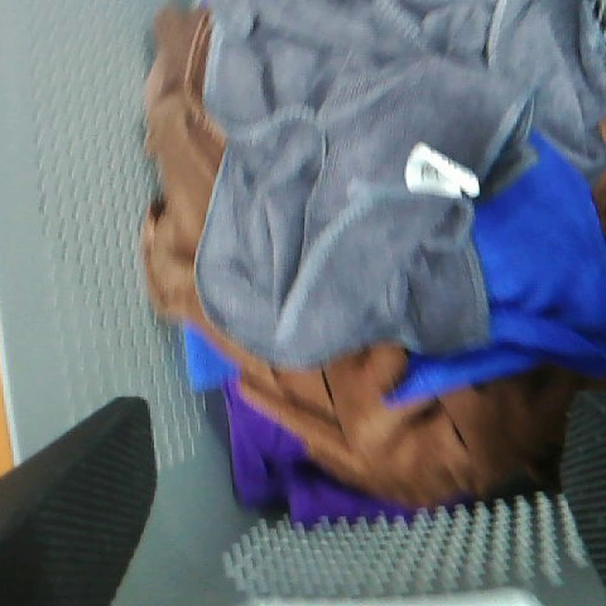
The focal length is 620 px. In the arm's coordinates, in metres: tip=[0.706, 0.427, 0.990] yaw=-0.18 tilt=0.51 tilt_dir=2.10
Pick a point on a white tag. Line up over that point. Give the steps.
White tag: pixel (431, 173)
Going straight down, the gripper lands at: (477, 352)
Offset right in the picture ~ -0.012 m
Offset up in the picture ~ 0.074 m
Picture right, in the arm's axes = (cos(yaw), sin(yaw)) = (cos(-0.18), sin(-0.18)) = (0.984, -0.179)
Picture up, in the arm's axes = (-sin(yaw), cos(yaw)) = (0.179, 0.984)
Move = offset right * picture right + offset up * picture up = -0.012 * (0.984, -0.179) + 0.074 * (0.179, 0.984) = (0.001, 0.075) m
Target = tip + move = (0.706, 0.427) + (0.001, 0.075) = (0.707, 0.502) m
Distance to move = sqrt(0.001**2 + 0.075**2) = 0.075 m
Already lined up (within 0.02 m)? 0.075 >= 0.02, so no
